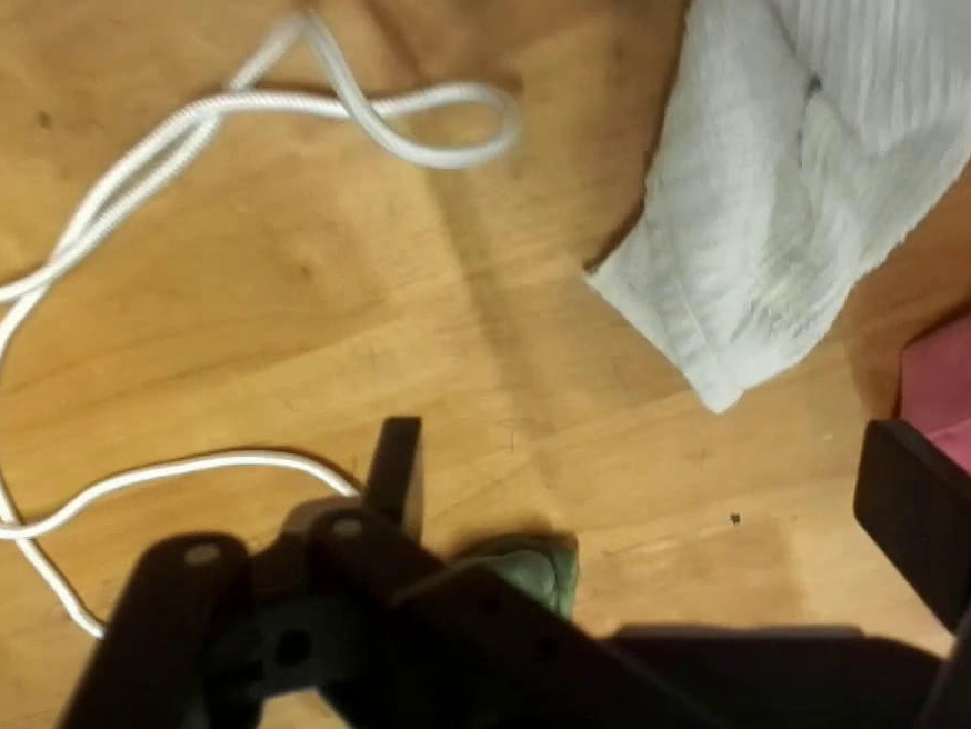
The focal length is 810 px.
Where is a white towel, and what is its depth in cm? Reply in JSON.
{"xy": [864, 30], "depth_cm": 22.7}
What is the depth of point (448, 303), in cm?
32.5
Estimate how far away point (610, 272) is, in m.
0.315
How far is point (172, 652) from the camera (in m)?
0.089
